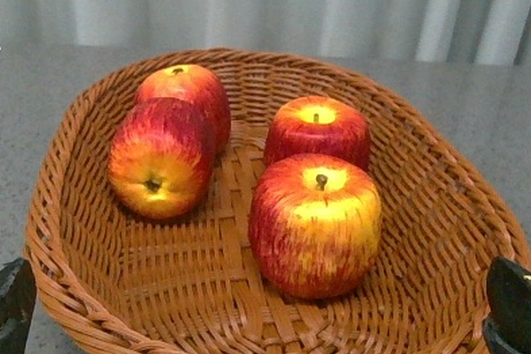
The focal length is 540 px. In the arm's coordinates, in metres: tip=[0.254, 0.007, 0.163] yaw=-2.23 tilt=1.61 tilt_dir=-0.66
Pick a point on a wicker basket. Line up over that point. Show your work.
Wicker basket: pixel (177, 350)
Going straight down, the gripper lands: below the image
Gap right in the image ≈ -0.014 m
Gap up in the image ≈ 0.052 m
Image right, in the arm's axes = (cos(yaw), sin(yaw)) = (cos(-2.23), sin(-2.23)) = (-0.612, -0.790)
Image up, in the arm's axes = (-sin(yaw), cos(yaw)) = (0.790, -0.612)
Move = gap right × image right + gap up × image up = -0.014 × (-0.612, -0.790) + 0.052 × (0.790, -0.612) = (0.050, -0.021) m
New position = tip + move = (0.254, 0.007) + (0.050, -0.021) = (0.304, -0.014) m
Distance to move = √(0.050² + (-0.021)²) = 0.054 m
Lined up before the move (within 0.02 m)? 0.054 ≥ 0.02, so no
